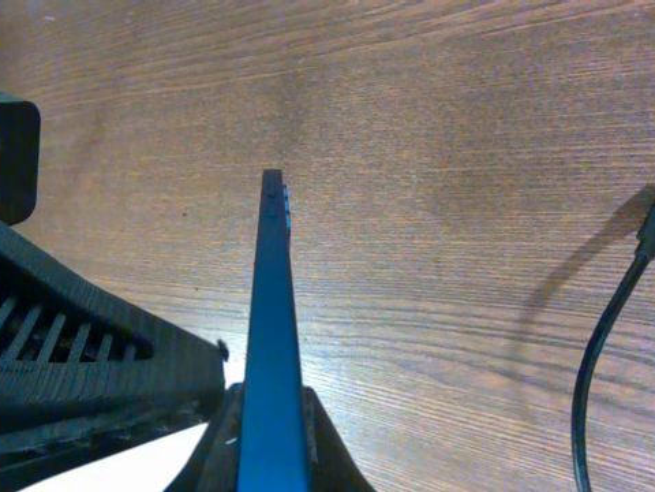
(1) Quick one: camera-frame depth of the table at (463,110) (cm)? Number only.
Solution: 22.0
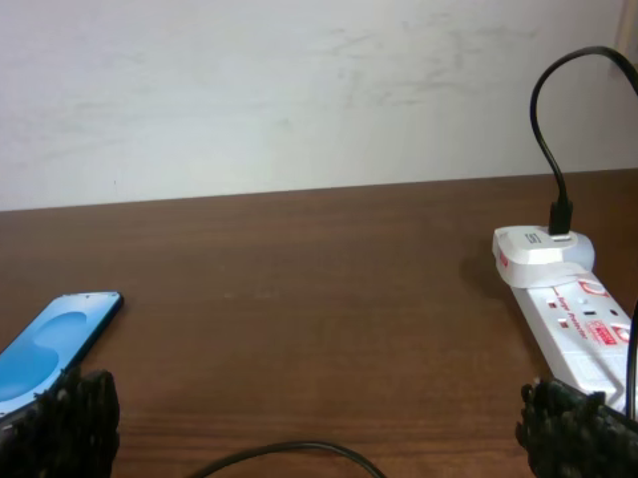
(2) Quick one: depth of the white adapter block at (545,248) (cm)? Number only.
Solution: 33.7
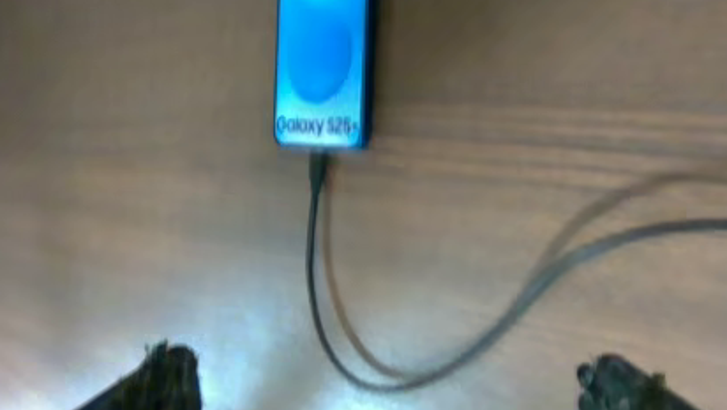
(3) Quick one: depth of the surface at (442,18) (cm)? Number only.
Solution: 29.7
